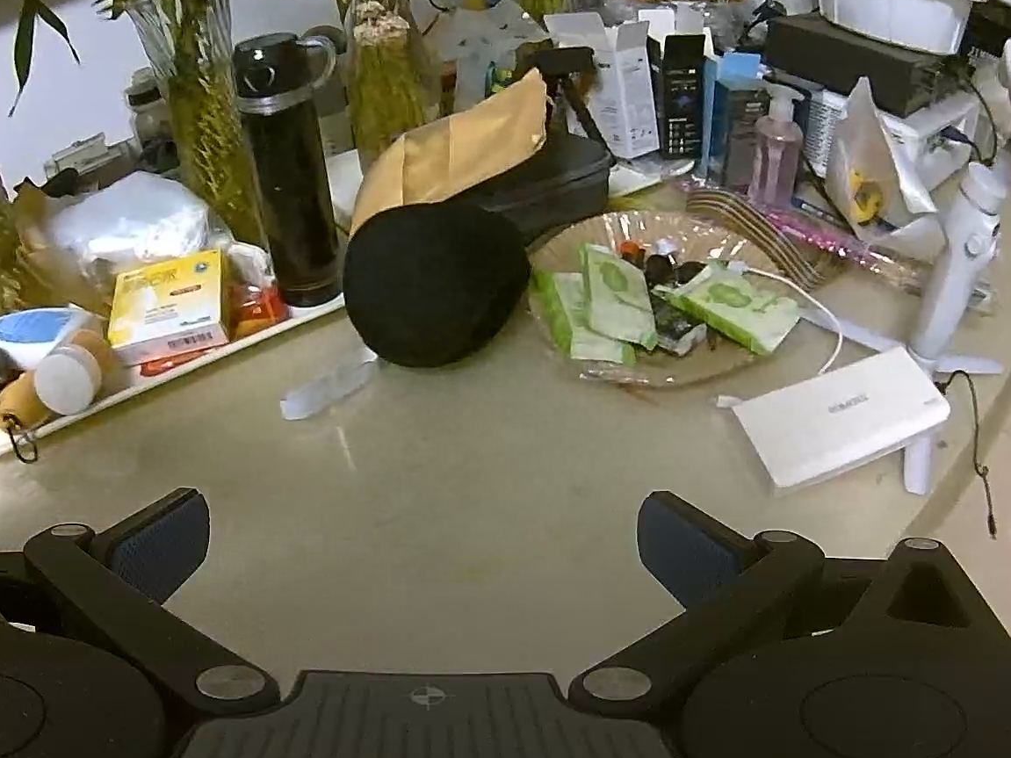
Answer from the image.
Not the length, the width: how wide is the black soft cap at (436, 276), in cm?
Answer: To fit around the black soft cap at (436, 276), the fingers should spread 14.0 centimetres.
